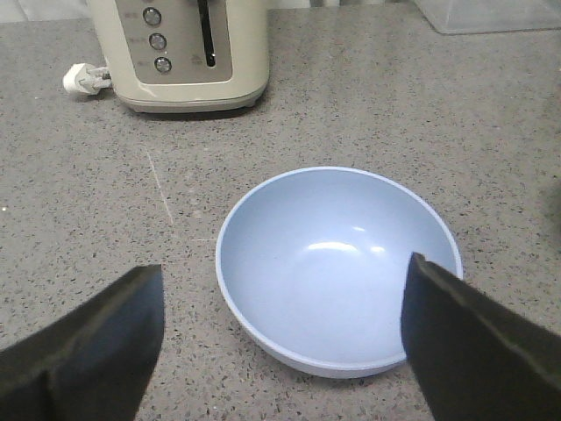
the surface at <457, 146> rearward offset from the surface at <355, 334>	128 millimetres
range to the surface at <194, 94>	391 millimetres
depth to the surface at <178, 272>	297 millimetres
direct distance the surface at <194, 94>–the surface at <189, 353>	229 millimetres
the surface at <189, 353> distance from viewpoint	257 millimetres
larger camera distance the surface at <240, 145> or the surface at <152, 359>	the surface at <240, 145>
